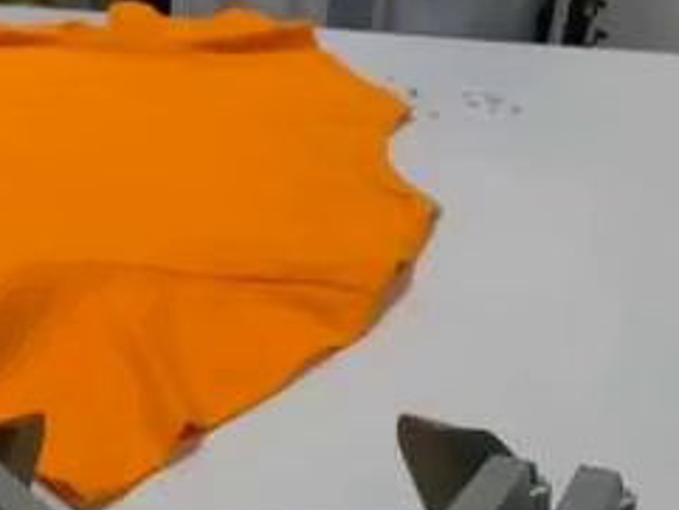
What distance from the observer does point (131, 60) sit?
2.154 ft

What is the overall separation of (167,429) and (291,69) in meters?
0.41

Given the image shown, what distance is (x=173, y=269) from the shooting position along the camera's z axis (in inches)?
15.70

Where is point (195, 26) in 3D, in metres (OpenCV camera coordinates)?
(-0.114, -0.179, 0.719)

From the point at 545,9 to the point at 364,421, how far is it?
1.77 metres

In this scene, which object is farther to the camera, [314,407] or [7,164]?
[7,164]

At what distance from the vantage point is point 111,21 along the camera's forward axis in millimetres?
719

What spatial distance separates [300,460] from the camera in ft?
1.02

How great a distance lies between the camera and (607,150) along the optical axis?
0.60 meters

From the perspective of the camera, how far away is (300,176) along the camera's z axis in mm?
504

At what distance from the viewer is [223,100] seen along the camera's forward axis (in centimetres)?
60.3

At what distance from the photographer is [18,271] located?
1.180 feet

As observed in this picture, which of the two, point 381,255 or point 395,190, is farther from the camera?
point 395,190

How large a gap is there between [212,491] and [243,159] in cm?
26.1

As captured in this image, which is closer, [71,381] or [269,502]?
[269,502]

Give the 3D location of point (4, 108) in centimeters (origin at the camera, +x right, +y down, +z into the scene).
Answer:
(-20.8, -9.1, 55.0)

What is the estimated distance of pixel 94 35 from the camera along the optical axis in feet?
2.23

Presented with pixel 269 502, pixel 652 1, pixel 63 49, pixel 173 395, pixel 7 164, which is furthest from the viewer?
pixel 652 1

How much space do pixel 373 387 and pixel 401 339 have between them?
3.5 centimetres

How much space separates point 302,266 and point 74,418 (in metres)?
0.14

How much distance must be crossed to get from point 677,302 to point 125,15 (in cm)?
47.5

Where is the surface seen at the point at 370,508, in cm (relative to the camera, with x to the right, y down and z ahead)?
(0.8, 7.9, 29.9)

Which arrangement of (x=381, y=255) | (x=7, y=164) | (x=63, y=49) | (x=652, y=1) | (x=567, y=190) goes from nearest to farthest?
1. (x=381, y=255)
2. (x=7, y=164)
3. (x=567, y=190)
4. (x=63, y=49)
5. (x=652, y=1)
